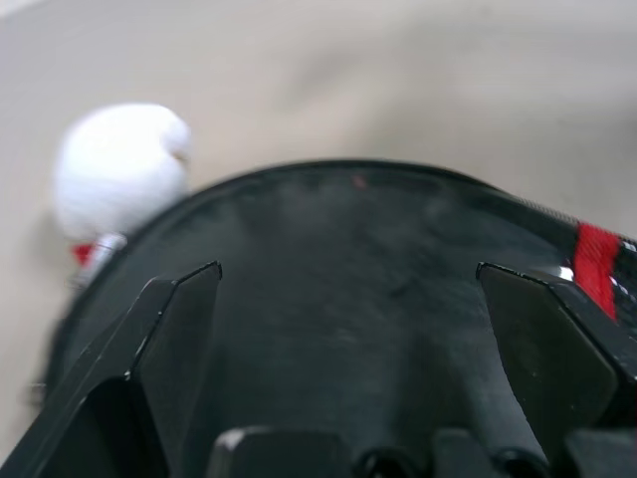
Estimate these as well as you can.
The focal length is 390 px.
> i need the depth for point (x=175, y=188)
168 mm.
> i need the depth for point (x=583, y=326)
68 mm.
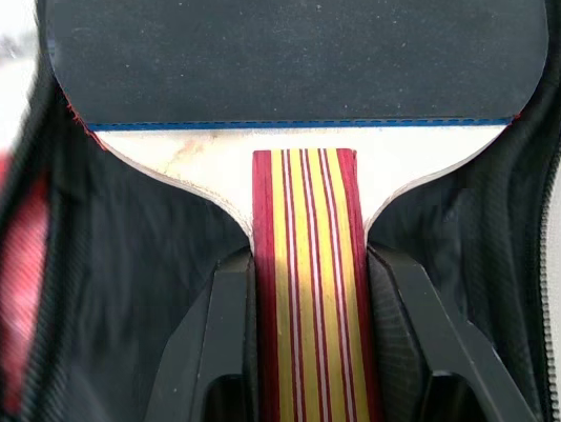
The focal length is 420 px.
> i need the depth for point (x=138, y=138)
105 mm.
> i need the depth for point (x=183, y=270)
124 mm.
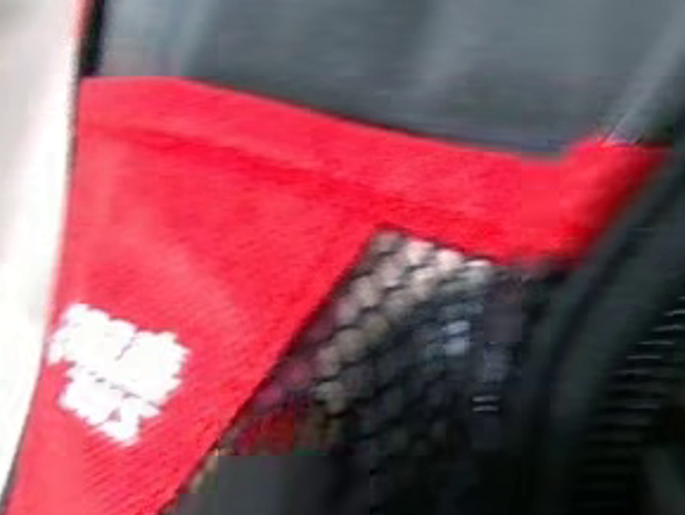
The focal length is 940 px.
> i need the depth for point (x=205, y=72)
136 mm.
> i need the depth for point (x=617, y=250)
77 mm.
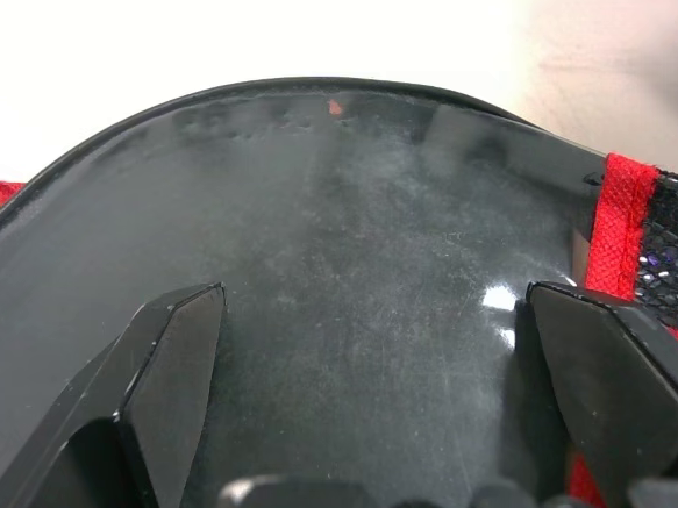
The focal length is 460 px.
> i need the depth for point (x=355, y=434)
93 mm.
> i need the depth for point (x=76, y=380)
64 mm.
